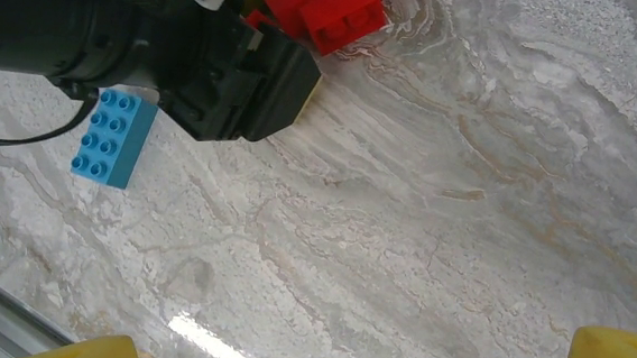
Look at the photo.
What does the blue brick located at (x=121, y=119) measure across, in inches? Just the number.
1.5

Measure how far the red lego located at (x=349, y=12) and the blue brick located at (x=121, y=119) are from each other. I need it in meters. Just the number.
0.168

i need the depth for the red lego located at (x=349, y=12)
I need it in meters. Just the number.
0.266

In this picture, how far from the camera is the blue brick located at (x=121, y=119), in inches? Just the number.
11.6

